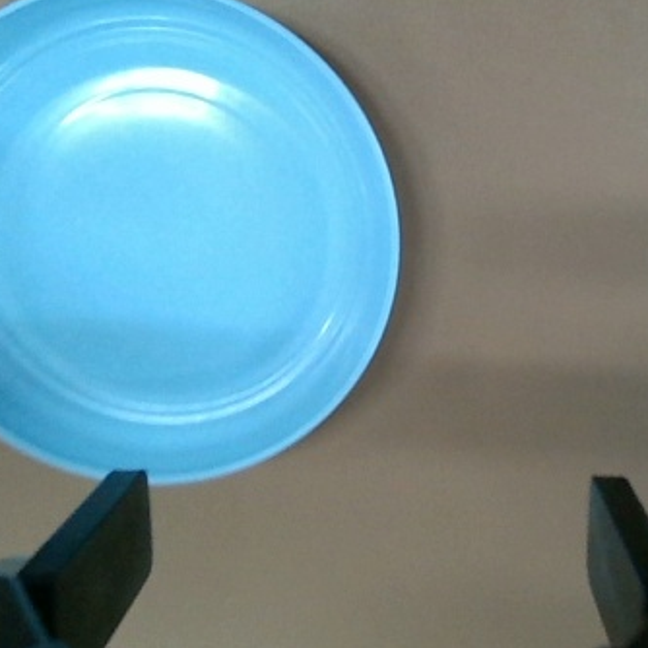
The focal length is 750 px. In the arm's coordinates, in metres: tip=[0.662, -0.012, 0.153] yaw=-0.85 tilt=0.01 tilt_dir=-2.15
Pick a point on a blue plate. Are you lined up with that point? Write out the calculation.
Blue plate: at (138, 218)
Going straight down, the gripper lands at: (395, 316)
Gap right in the image ≈ -0.103 m
Gap up in the image ≈ 0.043 m
Image right, in the arm's axes = (cos(yaw), sin(yaw)) = (cos(-0.85), sin(-0.85)) = (0.660, -0.751)
Image up, in the arm's axes = (-sin(yaw), cos(yaw)) = (0.751, 0.660)
Move = gap right · image right + gap up · image up = -0.103 · (0.660, -0.751) + 0.043 · (0.751, 0.660) = (-0.036, 0.106) m
Goal = tip + move = (0.662, -0.012) + (-0.036, 0.106) = (0.626, 0.094) m
Length of the move = √((-0.036)² + 0.106²) = 0.112 m
Lined up (within 0.02 m)? 0.112 ≥ 0.02, so no
